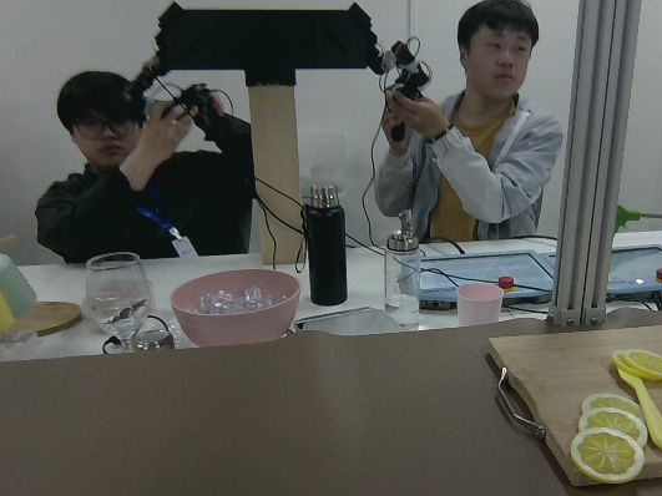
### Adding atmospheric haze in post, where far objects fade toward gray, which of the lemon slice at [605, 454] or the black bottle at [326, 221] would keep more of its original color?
the lemon slice

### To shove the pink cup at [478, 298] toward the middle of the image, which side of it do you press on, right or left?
right

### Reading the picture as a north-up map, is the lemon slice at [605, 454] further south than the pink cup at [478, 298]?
yes

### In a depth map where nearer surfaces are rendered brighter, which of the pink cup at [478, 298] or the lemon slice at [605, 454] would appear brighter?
the lemon slice

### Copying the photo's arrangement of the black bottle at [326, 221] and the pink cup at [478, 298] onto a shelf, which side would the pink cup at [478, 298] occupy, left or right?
right

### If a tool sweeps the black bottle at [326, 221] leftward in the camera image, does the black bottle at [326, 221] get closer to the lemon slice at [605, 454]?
no

